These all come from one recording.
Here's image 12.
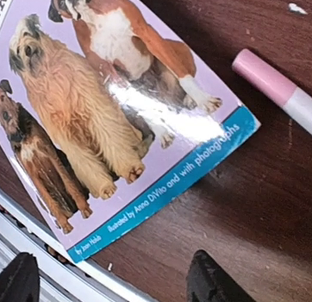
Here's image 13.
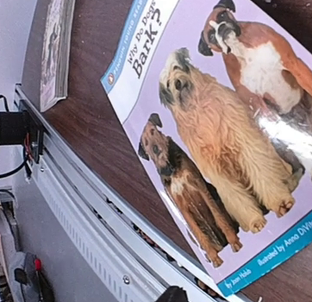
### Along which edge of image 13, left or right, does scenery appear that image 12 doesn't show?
left

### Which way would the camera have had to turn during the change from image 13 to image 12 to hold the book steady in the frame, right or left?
left

